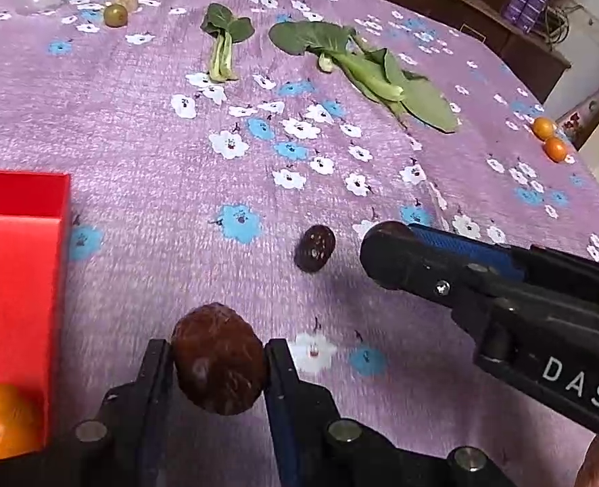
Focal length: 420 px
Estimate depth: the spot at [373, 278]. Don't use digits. fifteen centimetres
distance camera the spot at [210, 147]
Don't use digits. twenty-six centimetres
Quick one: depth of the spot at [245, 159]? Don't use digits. twenty-six centimetres
